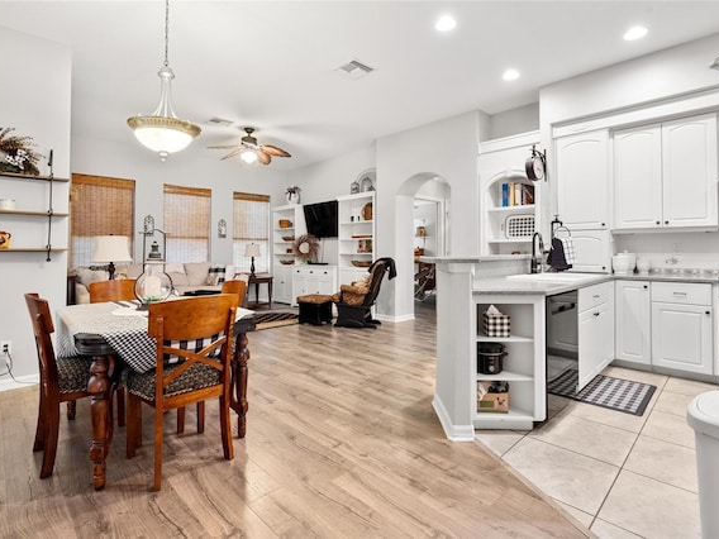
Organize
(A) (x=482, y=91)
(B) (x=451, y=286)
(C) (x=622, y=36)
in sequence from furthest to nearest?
(A) (x=482, y=91) → (C) (x=622, y=36) → (B) (x=451, y=286)

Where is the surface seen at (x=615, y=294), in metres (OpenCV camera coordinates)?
(2.57, 0.25, 3.74)

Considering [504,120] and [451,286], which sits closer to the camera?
[451,286]

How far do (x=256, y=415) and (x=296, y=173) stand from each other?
716 cm

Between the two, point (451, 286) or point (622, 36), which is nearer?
point (451, 286)

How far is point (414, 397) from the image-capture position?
2995mm

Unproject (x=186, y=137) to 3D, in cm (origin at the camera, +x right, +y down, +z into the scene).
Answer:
(-130, -100, 292)

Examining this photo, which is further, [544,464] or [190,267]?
[190,267]

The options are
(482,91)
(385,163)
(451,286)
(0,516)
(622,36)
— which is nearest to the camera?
(0,516)

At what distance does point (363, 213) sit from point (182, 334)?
543cm

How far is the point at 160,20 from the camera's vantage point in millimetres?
3242

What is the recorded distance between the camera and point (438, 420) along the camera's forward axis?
2.58m

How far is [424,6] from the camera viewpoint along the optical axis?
3.05 meters

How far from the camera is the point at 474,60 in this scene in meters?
3.88

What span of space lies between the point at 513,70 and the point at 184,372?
4.27 meters

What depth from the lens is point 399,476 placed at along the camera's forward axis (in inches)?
75.9

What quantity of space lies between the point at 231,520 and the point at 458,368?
1.43 m

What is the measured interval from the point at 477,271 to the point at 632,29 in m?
2.60

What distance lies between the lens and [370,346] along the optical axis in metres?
4.73

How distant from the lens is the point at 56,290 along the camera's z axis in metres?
3.56

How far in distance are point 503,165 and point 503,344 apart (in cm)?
320

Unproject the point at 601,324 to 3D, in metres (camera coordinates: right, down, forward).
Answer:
(2.21, 0.50, 3.42)

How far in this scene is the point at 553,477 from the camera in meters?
1.91
